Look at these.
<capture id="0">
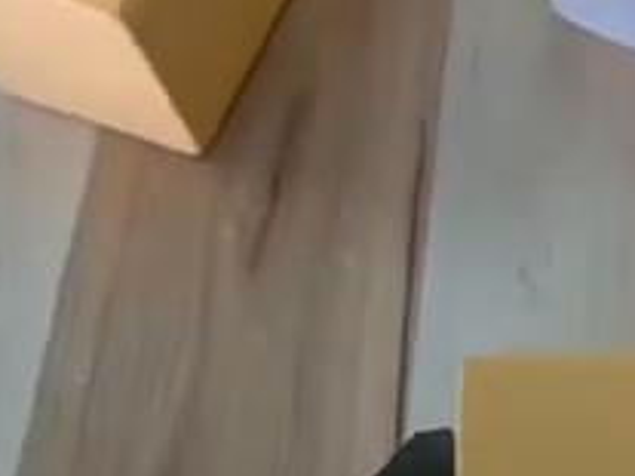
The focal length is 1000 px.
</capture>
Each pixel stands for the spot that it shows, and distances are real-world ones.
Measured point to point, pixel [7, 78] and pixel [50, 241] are 21mm apart.
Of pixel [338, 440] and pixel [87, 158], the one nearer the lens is pixel [338, 440].
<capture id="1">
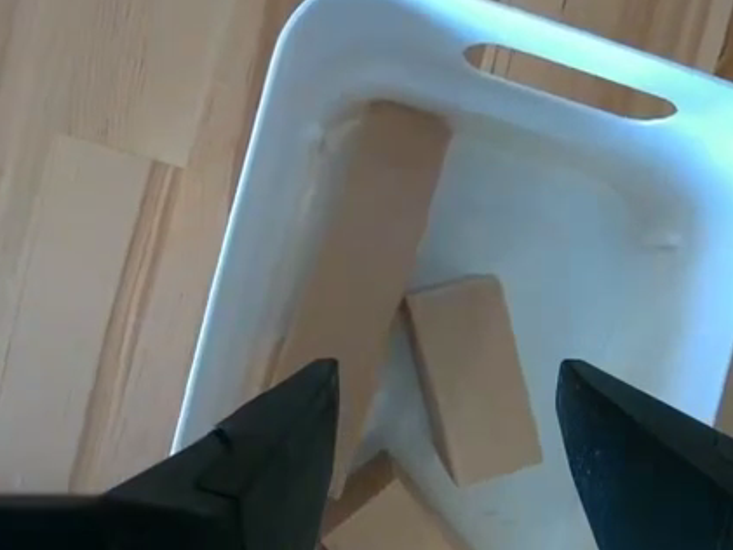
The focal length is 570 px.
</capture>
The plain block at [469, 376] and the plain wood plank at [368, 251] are 51mm apart.
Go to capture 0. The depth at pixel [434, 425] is 115mm.
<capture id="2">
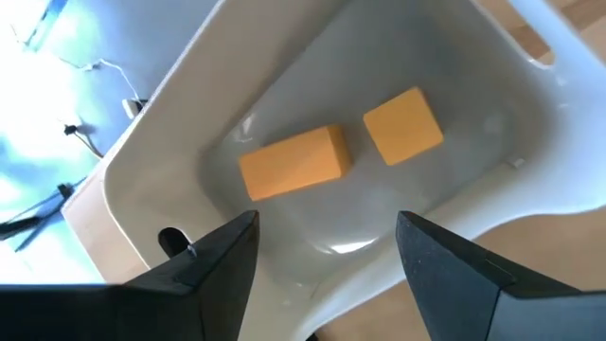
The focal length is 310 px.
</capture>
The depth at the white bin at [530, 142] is 151mm.
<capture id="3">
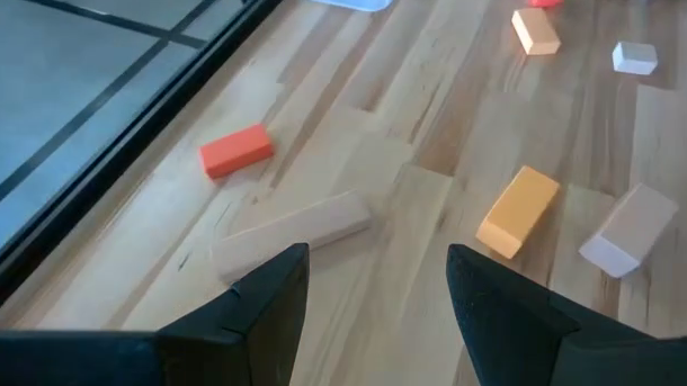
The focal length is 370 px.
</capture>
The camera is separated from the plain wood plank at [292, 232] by 275mm.
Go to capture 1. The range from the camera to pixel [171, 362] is 199mm.
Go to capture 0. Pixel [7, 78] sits 136mm from the camera.
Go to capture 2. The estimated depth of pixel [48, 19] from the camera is 1560mm.
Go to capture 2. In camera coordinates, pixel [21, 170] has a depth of 1942mm.
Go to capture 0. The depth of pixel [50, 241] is 133mm.
